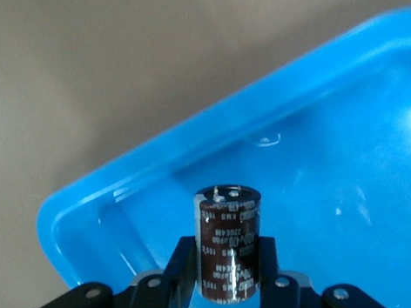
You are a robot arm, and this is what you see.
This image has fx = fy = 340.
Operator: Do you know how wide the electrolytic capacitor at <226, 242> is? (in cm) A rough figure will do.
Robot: 3 cm
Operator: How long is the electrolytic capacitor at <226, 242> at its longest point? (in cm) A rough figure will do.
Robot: 5 cm
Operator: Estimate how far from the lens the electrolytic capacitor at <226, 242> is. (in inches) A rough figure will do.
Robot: 6 in
